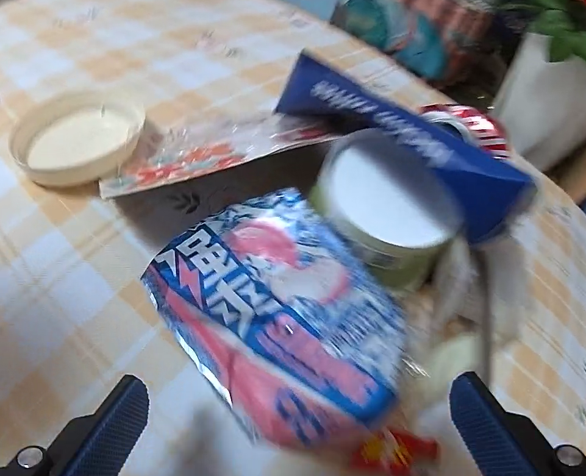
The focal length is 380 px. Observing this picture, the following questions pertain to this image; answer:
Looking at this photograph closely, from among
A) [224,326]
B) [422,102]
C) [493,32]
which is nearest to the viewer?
[224,326]

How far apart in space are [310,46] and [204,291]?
0.361m

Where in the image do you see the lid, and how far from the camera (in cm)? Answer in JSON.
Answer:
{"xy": [78, 143], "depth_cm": 21.5}

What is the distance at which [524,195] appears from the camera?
0.137m

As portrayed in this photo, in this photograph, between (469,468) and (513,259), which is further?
(513,259)

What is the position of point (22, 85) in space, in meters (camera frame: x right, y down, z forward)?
(-0.225, -0.134, 0.235)

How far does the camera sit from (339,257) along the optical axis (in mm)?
170

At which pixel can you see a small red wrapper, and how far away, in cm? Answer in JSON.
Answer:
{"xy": [396, 454], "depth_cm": 14.7}

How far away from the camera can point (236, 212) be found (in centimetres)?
17.8

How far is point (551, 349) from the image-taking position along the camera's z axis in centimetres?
23.3

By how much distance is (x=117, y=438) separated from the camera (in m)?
0.084

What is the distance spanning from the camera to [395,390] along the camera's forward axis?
5.32 inches

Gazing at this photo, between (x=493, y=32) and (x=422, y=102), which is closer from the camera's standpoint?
(x=422, y=102)

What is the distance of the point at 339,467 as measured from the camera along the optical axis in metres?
0.146

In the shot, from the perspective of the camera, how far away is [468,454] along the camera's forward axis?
0.539 feet

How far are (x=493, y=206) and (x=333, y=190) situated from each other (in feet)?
0.243

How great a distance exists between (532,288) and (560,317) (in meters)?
0.041

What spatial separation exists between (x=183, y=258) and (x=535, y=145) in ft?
1.611

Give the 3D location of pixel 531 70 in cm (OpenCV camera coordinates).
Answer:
(30.5, -22.7, 38.2)

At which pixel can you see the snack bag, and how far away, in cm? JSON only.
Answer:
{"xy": [283, 311], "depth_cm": 14.9}
